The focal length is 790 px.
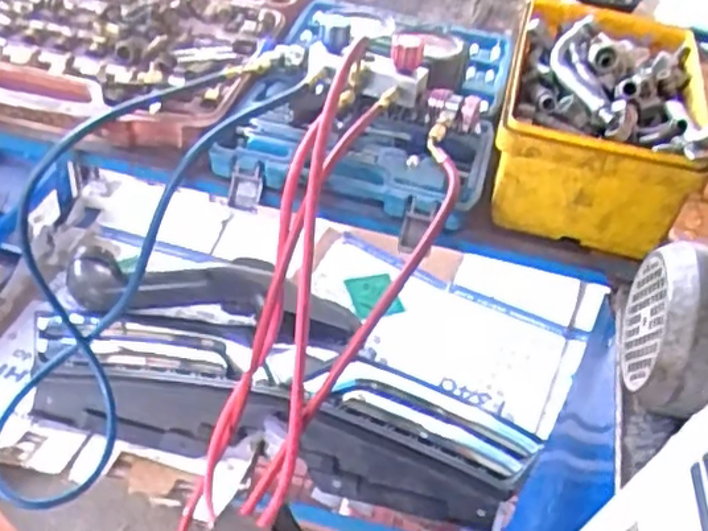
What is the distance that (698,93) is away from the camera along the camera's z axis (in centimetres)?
82.2

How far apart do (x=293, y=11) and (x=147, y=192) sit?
27.73 inches

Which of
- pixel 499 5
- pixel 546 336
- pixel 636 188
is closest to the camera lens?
pixel 636 188

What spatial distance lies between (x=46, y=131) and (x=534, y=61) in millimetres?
519

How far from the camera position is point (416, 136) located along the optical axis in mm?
873

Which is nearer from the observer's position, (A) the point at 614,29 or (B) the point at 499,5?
(A) the point at 614,29

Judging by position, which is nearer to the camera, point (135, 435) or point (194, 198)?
point (135, 435)

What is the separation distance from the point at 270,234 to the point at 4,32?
2.440 ft

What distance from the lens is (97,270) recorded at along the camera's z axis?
1.385m

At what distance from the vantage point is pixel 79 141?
2.661 ft

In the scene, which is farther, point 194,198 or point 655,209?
point 194,198

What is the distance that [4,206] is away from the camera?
59.75 inches

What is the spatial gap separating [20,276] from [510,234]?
1.019m

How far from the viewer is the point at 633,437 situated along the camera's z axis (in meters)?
0.629

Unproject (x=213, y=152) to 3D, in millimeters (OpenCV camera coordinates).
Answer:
(-139, -112, 779)

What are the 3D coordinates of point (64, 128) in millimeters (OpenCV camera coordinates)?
(-297, -140, 812)

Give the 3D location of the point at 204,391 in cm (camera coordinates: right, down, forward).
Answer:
(-23.3, 19.6, 123.2)

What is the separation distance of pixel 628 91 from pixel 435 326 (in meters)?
0.818

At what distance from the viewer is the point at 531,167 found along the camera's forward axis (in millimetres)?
737

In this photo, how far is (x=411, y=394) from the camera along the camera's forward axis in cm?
134.4

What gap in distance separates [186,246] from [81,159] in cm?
80.9

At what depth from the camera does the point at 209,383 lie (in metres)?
1.238

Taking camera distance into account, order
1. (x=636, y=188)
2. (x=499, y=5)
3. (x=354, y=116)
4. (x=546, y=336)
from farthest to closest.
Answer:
1. (x=546, y=336)
2. (x=499, y=5)
3. (x=354, y=116)
4. (x=636, y=188)
